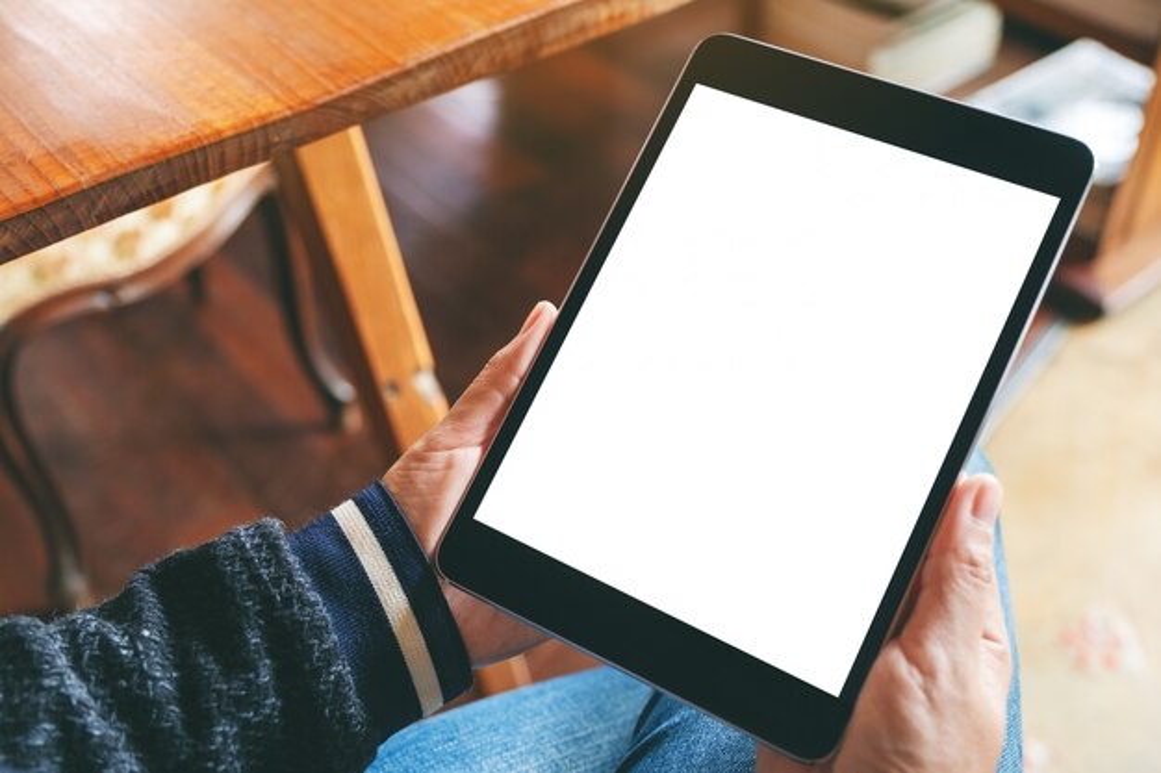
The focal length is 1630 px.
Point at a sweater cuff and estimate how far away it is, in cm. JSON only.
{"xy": [384, 608], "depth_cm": 51.6}
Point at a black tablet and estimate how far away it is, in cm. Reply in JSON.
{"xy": [766, 386], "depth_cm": 52.1}
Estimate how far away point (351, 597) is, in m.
0.514
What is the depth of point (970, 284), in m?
0.506
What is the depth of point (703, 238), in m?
0.537
